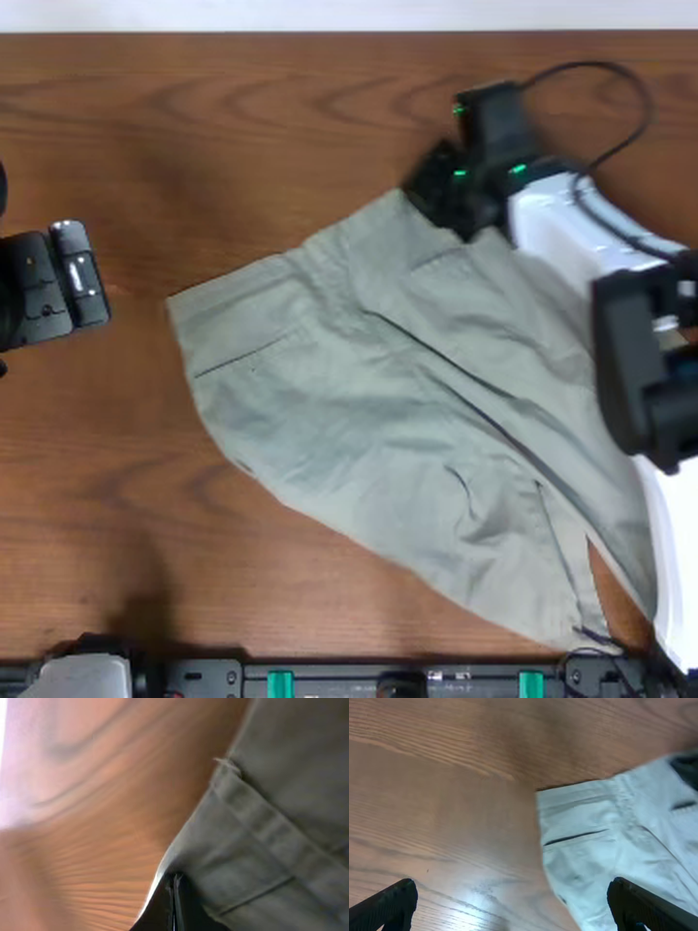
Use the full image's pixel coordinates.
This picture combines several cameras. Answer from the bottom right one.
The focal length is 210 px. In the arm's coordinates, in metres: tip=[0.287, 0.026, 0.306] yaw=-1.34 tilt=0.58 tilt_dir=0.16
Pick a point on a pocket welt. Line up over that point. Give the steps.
Pocket welt: at (576, 836)
Where the gripper would land: (504, 852)
Offset right in the image: about 0.142 m
Offset up in the image: about 0.033 m
Image right, in the arm's axes = (cos(yaw), sin(yaw)) = (cos(-1.34), sin(-1.34)) = (0.229, -0.973)
Image up, in the arm's axes = (-sin(yaw), cos(yaw)) = (0.973, 0.229)
Move = offset right * image right + offset up * image up = 0.142 * (0.229, -0.973) + 0.033 * (0.973, 0.229) = (0.065, -0.131) m
Goal = tip + move = (0.287, 0.026) + (0.065, -0.131) = (0.352, -0.105) m
Length of the move = sqrt(0.065^2 + (-0.131)^2) = 0.146 m
Lined up already (within 0.02 m)? 0.146 >= 0.02, so no
